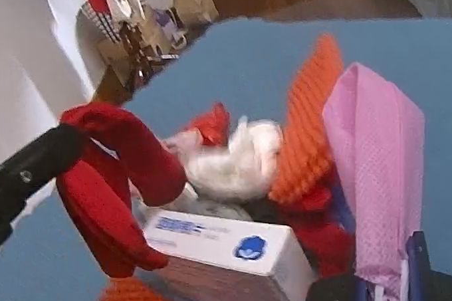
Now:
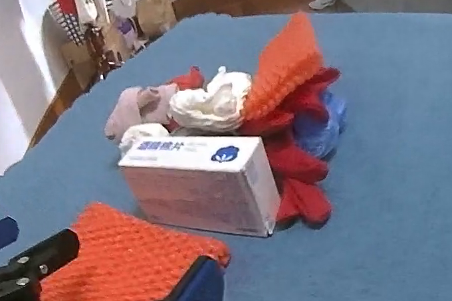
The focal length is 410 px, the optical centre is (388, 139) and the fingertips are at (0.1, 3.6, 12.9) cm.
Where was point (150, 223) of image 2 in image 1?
out of view
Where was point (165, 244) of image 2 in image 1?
out of view
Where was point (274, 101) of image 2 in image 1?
[305, 184]
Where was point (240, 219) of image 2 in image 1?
out of view
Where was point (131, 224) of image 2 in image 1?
out of view
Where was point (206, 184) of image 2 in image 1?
[232, 280]
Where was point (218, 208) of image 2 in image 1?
[249, 300]
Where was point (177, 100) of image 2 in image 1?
[193, 167]
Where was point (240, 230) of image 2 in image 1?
out of view
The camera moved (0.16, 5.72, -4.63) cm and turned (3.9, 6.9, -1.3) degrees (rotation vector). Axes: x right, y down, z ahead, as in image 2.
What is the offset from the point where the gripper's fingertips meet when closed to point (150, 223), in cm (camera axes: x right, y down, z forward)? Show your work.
In image 1: out of view, so can't triangulate
Depth by eye ≈ 23.4 cm
Right of the camera ≈ -15.7 cm
Down from the camera ≈ 5.6 cm
From the fingertips = (right, down, depth) − fingertips = (-15.7, 5.6, 23.4) − (0.1, 3.6, 12.9) = (-15.8, 2.0, 10.5) cm
Would the fingertips close on that exact spot? no
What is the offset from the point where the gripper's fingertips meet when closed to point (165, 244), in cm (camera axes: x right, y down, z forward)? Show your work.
In image 1: out of view, so can't triangulate
Depth by eye ≈ 22.1 cm
Right of the camera ≈ -13.8 cm
Down from the camera ≈ 6.5 cm
From the fingertips = (right, down, depth) − fingertips = (-13.8, 6.5, 22.1) − (0.1, 3.6, 12.9) = (-13.9, 2.9, 9.2) cm
Would the fingertips close on that exact spot? no
